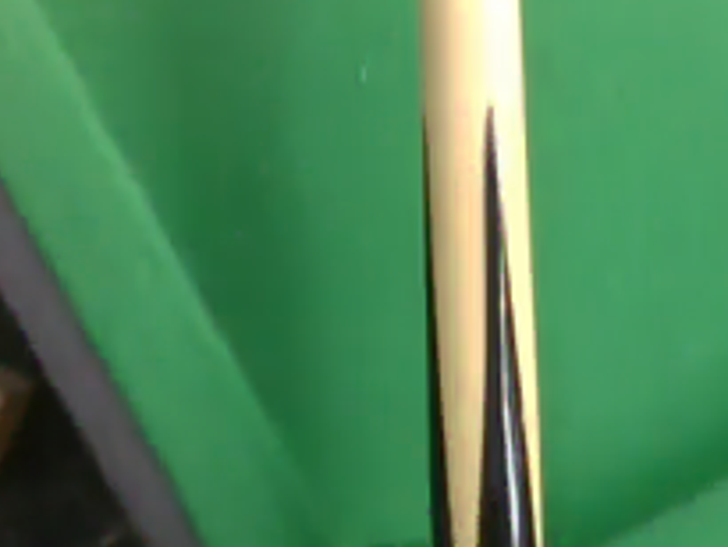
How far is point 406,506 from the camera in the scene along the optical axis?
1.008ft

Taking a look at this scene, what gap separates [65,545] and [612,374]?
14.4 centimetres

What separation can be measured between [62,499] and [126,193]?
102 mm

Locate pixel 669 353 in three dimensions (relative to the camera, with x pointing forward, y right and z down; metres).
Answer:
(0.300, 0.058, 0.015)

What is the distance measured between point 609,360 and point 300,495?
64 millimetres

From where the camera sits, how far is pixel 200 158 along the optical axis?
0.311 metres

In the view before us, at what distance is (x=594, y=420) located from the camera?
0.302m

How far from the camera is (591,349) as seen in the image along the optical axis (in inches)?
11.89

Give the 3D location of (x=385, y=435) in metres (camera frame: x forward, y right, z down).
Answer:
(0.309, 0.004, 0.031)

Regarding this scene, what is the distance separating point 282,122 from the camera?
0.311m

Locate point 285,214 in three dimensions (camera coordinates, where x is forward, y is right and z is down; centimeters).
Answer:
(31.1, -1.5, -1.1)

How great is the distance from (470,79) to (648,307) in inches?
5.50

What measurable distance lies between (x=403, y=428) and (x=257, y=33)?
80 millimetres

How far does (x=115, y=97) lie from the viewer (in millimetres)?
311

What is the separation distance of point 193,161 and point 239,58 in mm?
22

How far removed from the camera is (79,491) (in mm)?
375

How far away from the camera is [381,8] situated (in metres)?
0.309

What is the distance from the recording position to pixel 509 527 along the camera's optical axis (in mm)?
163
